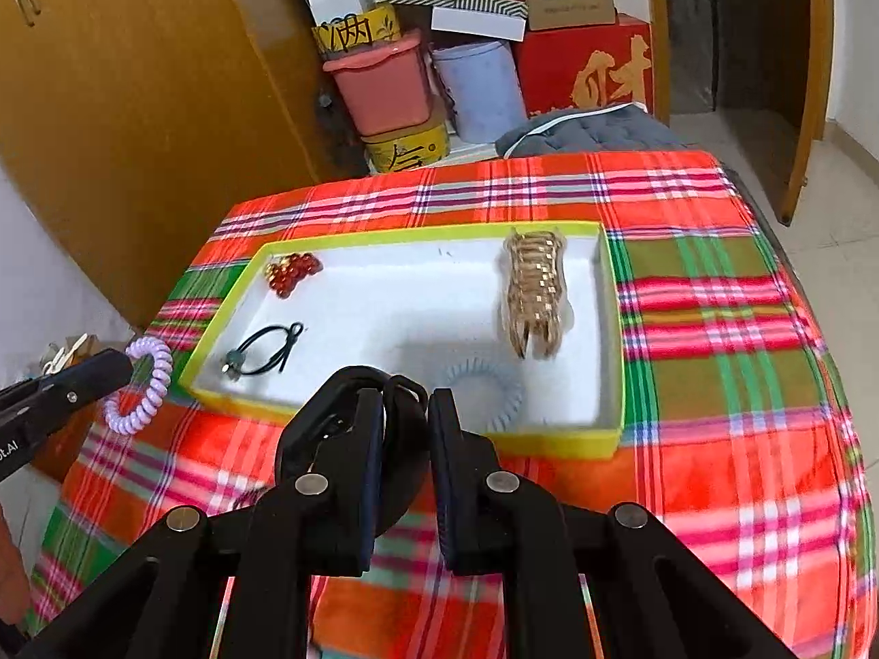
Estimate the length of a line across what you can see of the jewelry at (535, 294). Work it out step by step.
Physical size ≈ 3.1 cm
Opposite edges: (506, 293), (564, 295)
Apparent size = √((564 - 506)² + (295 - 293)²) = 58 px
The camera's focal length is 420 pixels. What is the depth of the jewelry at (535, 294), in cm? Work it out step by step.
Distance from the camera = focal length × physical size / apparent size = 420 × 3.1 / 58 = 22.4 cm
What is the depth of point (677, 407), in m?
0.19
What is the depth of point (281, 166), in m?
0.76
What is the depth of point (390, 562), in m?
0.18
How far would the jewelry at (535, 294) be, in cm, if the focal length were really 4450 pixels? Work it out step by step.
Distance from the camera = focal length × physical size / apparent size = 4450 × 3.1 / 58 = 237.8 cm
